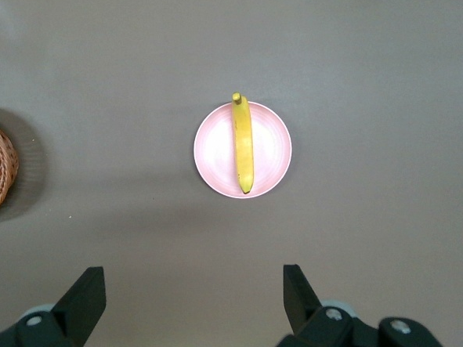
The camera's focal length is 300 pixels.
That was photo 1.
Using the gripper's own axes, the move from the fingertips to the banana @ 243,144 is 2.7 inches to the right, 1.6 inches up and 16.5 inches forward.
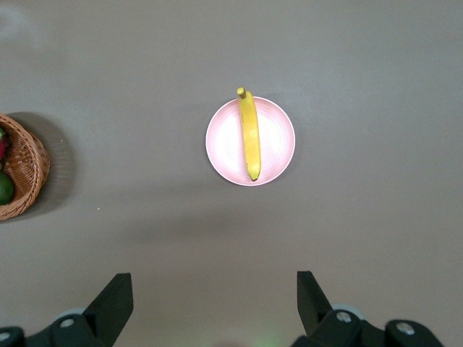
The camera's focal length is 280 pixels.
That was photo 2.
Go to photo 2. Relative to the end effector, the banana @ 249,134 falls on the right.
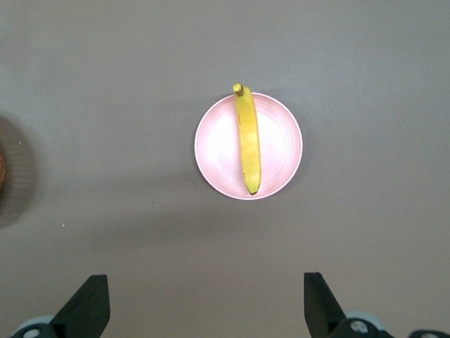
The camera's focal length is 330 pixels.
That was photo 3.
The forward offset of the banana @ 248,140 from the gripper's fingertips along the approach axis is 16.4 inches.
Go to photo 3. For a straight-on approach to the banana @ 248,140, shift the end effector 1.9 inches to the right and 1.7 inches up.
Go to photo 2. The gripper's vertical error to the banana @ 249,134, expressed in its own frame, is 3.7 inches up.
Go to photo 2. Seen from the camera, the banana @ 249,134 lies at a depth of 22.9 inches.
